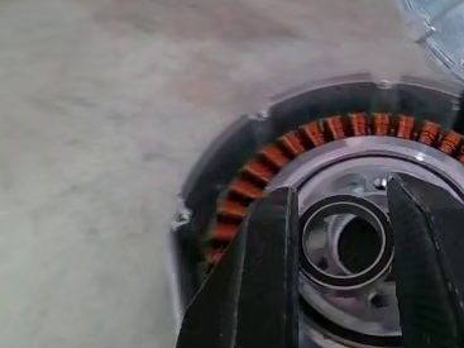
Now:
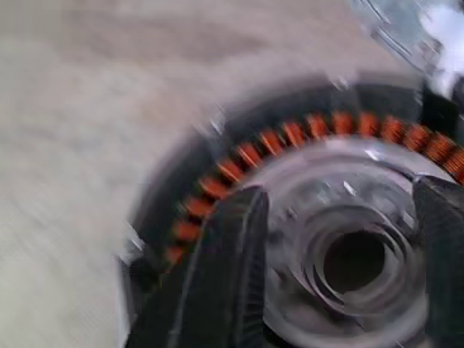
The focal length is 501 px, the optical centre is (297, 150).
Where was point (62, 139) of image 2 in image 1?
[101, 110]
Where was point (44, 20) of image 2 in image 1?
out of view
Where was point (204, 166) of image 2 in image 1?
[247, 149]
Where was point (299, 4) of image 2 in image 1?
[338, 3]
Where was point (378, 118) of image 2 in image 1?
[415, 120]
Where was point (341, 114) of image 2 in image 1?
[381, 113]
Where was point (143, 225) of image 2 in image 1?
[189, 200]
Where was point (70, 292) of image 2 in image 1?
[106, 257]
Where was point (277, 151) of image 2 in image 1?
[319, 142]
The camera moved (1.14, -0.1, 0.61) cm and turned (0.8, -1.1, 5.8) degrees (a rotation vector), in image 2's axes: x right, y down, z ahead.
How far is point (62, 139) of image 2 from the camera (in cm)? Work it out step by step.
In image 1: (101, 110)
Lens distortion: small
Without the rotation = (101, 110) rotated by (-0.8, 1.1, -5.8) degrees = (109, 137)
Shift in x = 109 - 62 = 47 px
Pixels from centre = 109 - 297 = -188 px
Depth = (focal length * move right - pixels from centre * move ahead) / shift = (501 * 1.14 - (-188) * 0.61) / 47 = (571.14 - (-114.68)) / 47 = 685.82 / 47 = 14.6 cm
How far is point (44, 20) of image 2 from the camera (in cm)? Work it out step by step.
In image 1: out of view, so can't triangulate
Depth ~ 18.0 cm
